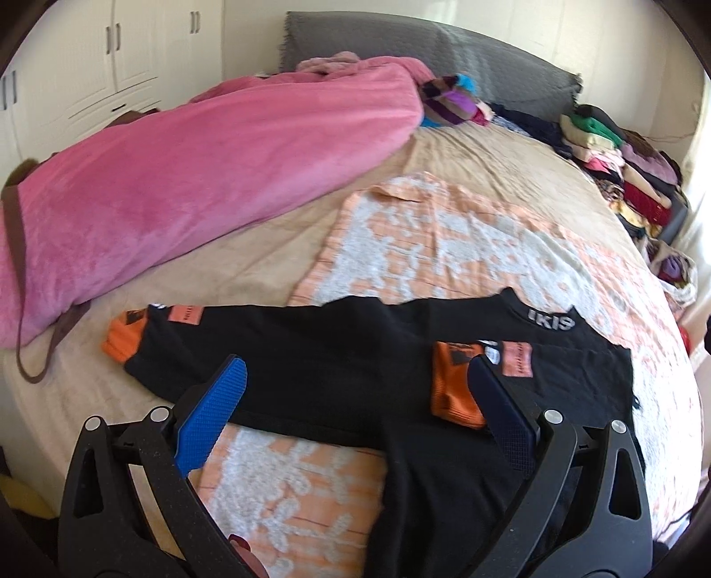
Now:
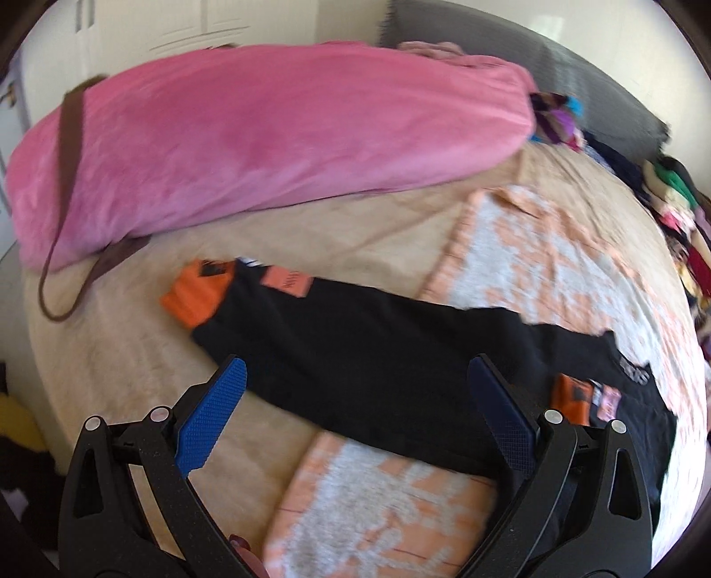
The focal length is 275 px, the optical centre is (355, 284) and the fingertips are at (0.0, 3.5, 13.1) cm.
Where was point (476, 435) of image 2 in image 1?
[347, 410]
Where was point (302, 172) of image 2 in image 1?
[185, 224]
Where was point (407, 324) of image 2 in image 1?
[278, 328]
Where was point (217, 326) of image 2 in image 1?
[141, 359]
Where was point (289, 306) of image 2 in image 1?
[188, 333]
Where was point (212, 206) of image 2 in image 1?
[126, 269]
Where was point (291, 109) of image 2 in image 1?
[166, 175]
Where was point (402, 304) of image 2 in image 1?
[272, 313]
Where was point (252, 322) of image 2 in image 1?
[163, 350]
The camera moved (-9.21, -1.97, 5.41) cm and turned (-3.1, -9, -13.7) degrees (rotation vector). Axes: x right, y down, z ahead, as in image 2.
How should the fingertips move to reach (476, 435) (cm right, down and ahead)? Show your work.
In image 1: (347, 410)
Lens distortion: too large to triangulate
Depth ≈ 17.9 cm
Right of the camera ≈ 9.6 cm
Down from the camera ≈ 12.0 cm
Offset = (right, down, depth) − fingertips = (9.6, 12.0, 17.9) − (0.0, 3.5, 13.1) = (9.6, 8.5, 4.8) cm
Between the fingers? no
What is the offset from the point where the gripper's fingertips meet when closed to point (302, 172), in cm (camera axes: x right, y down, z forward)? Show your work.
In image 1: (185, 224)
Lens distortion: too large to triangulate
Depth ≈ 28.7 cm
Right of the camera ≈ -5.9 cm
Down from the camera ≈ -12.6 cm
Offset = (right, down, depth) − fingertips = (-5.9, -12.6, 28.7) − (0.0, 3.5, 13.1) = (-5.9, -16.1, 15.6) cm
Between the fingers? no
